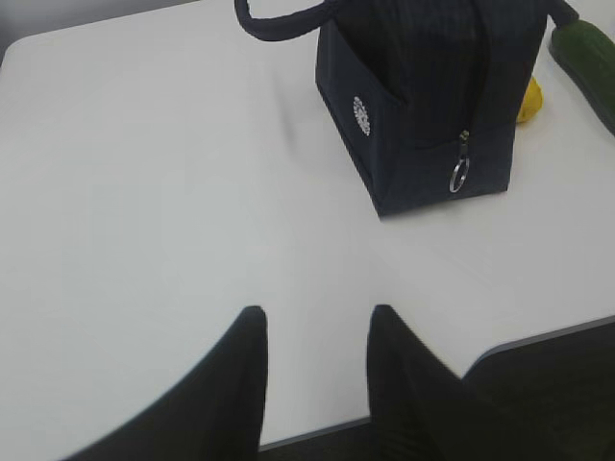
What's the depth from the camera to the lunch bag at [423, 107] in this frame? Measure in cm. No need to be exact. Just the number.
33
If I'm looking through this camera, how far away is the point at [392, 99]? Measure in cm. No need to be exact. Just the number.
33
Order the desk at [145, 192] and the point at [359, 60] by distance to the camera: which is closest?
point at [359, 60]
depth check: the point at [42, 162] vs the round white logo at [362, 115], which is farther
point at [42, 162]
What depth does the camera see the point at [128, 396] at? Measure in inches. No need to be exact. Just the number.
14
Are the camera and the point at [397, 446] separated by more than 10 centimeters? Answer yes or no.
no
